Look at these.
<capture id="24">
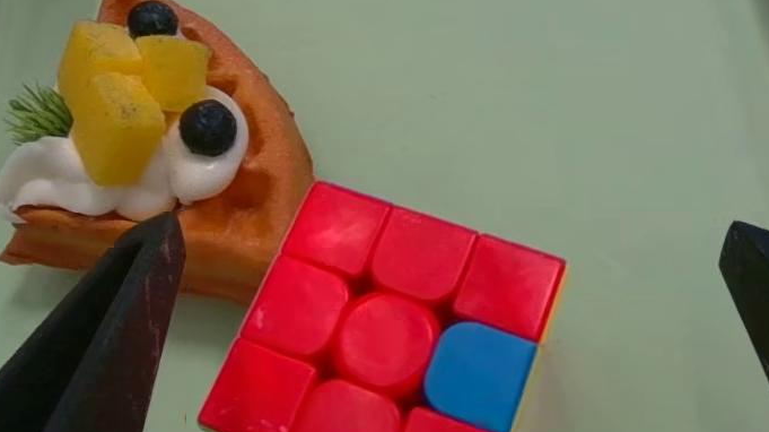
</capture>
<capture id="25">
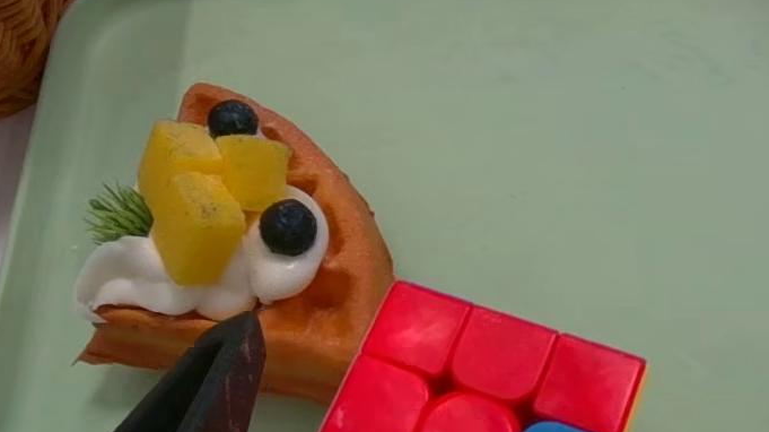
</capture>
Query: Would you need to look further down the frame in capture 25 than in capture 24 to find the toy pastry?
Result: Yes.
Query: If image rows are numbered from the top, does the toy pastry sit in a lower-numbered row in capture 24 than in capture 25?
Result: Yes.
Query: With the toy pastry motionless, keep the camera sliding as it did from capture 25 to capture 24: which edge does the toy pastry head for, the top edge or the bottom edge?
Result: The top edge.
